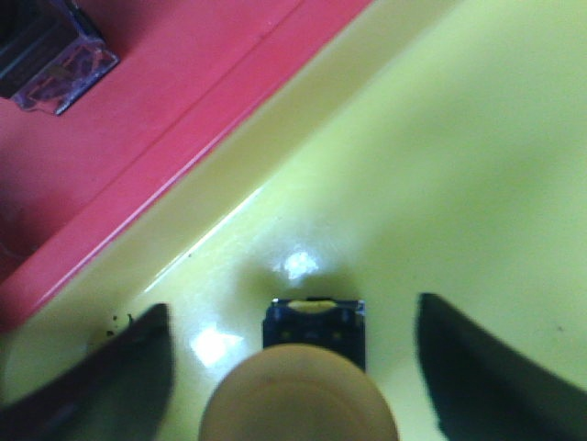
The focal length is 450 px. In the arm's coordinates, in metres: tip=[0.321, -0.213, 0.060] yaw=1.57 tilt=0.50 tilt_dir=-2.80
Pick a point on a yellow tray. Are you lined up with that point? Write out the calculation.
Yellow tray: at (415, 165)
Where the gripper would land: (299, 333)
Error right in the image ≈ 0.035 m
Error up in the image ≈ 0.049 m
Image right, in the arm's axes = (cos(yaw), sin(yaw)) = (cos(1.57), sin(1.57)) = (0.001, 1.000)
Image up, in the arm's axes = (-sin(yaw), cos(yaw)) = (-1.000, 0.001)
Move = error right × image right + error up × image up = 0.035 × (0.001, 1.000) + 0.049 × (-1.000, 0.001) = (-0.049, 0.035) m
Target = tip + move = (0.321, -0.213) + (-0.049, 0.035) = (0.272, -0.178) m
Distance to move = √((-0.049)² + 0.035²) = 0.060 m
Lined up (within 0.02 m)? 0.060 ≥ 0.02, so no
